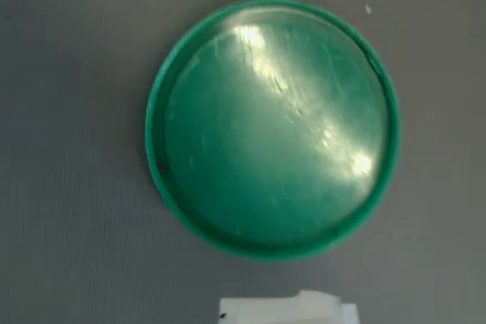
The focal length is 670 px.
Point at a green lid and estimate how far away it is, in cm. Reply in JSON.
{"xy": [273, 132], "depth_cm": 22.9}
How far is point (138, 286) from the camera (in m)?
0.244
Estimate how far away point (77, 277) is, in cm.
24.2
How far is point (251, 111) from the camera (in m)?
0.227
